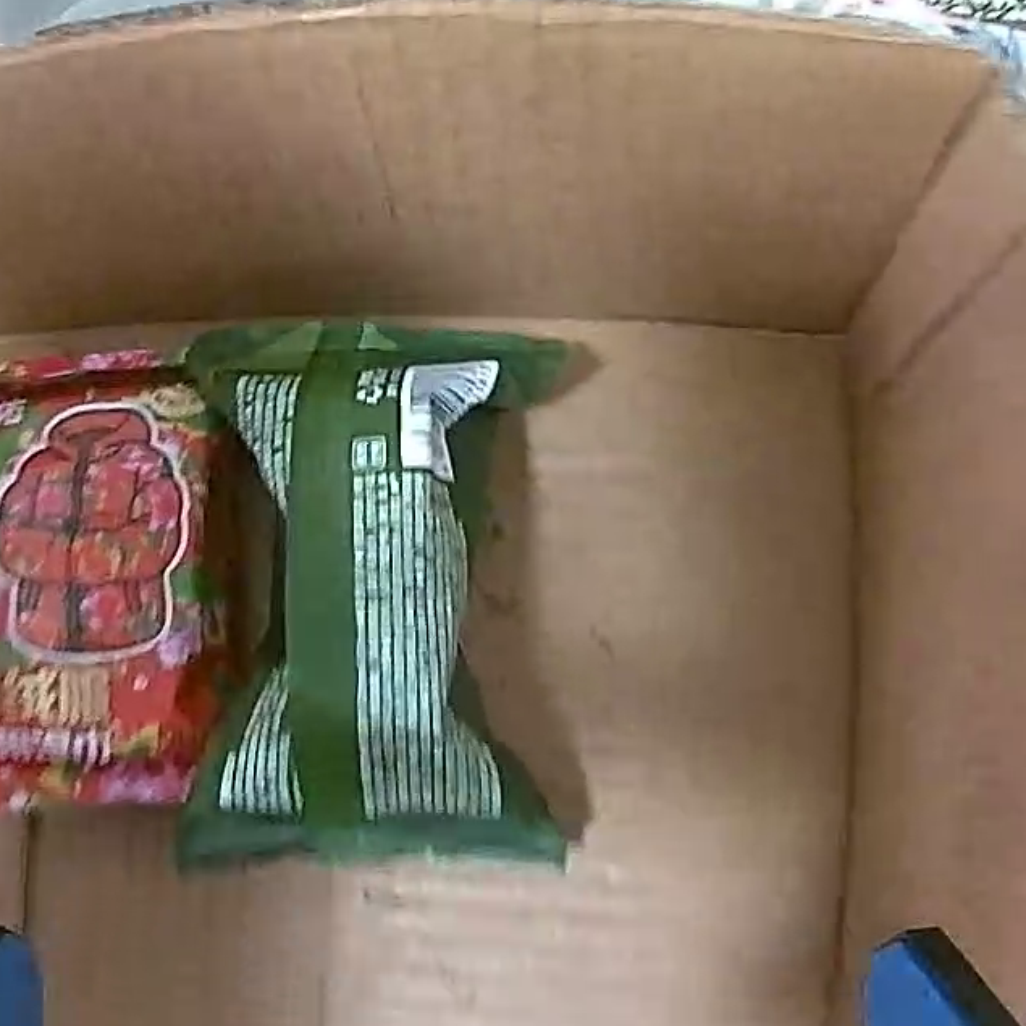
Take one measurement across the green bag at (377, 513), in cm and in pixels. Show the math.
True size ≈ 11.4 cm
Edges: (377, 321), (378, 860)
Size in the image = sqrt((378 - 377)^2 + (860 - 321)^2) = 539 px
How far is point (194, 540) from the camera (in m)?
0.217
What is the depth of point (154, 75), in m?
0.151
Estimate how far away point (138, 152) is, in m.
0.174
